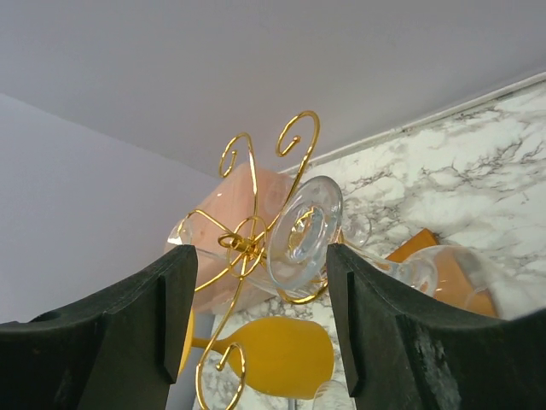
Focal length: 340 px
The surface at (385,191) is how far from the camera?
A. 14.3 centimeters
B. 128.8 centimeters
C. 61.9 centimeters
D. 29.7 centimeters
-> C. 61.9 centimeters
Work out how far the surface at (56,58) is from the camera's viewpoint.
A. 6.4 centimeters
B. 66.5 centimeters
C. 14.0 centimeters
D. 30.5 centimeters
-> B. 66.5 centimeters
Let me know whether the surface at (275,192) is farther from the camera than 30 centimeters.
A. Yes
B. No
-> A. Yes
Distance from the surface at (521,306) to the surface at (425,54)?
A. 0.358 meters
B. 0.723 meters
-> A. 0.358 meters
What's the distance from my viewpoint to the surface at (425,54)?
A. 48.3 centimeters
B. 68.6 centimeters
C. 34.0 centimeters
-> A. 48.3 centimeters
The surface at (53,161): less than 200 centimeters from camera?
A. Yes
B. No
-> A. Yes
